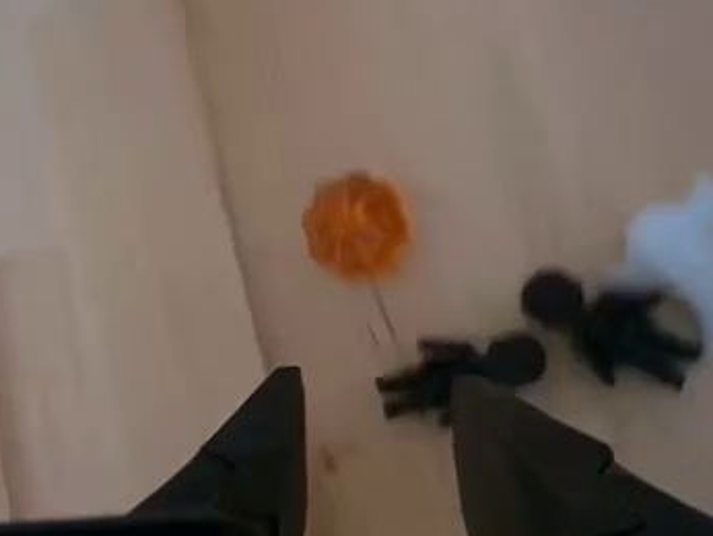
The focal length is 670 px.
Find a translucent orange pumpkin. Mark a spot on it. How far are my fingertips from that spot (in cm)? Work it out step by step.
Where the fingertips would meet: at (416, 409), depth ≈ 11.0 cm
Translucent orange pumpkin: at (357, 217), depth ≈ 14.8 cm
Ahead = object depth − fingertip depth = 14.8 − 11.0 = 3.8 cm
Right of the fingertips ≈ -0.9 cm
Down from the fingertips ≈ -3.6 cm
Straight-line distance = √(ahead² + right² + down²) = √(3.8² + (-0.9)² + (-3.6)²) = 5.3 cm
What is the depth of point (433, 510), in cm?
14.3
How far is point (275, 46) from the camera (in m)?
0.165
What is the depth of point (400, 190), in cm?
15.2
